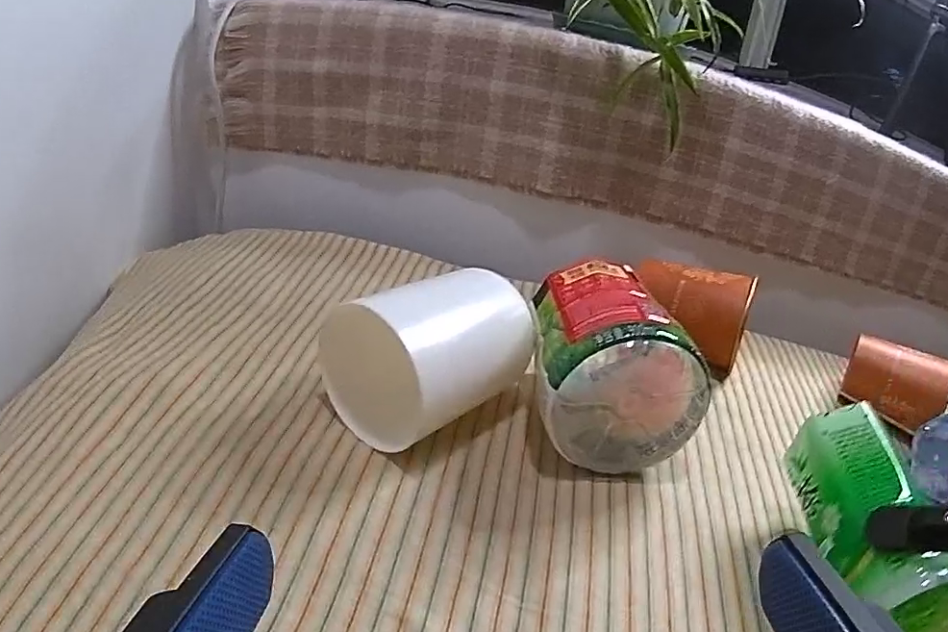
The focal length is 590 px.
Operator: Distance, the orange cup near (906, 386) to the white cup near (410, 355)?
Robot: About 14.1 inches.
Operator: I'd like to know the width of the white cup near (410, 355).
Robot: It's about 2.6 inches across.
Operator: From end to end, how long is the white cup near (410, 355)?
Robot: It comes to about 4.5 inches.
